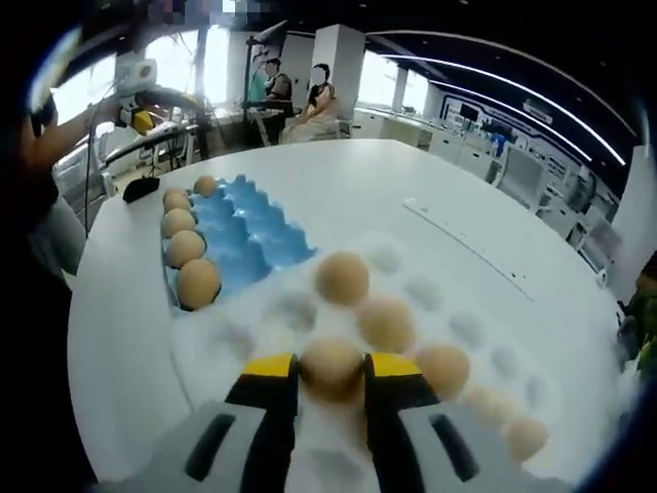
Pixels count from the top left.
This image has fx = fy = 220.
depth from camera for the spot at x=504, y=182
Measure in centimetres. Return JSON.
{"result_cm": 130.7}
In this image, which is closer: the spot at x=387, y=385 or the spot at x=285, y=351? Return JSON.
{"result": "spot at x=387, y=385"}
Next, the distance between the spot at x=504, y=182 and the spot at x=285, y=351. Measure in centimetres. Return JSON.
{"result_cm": 200.8}
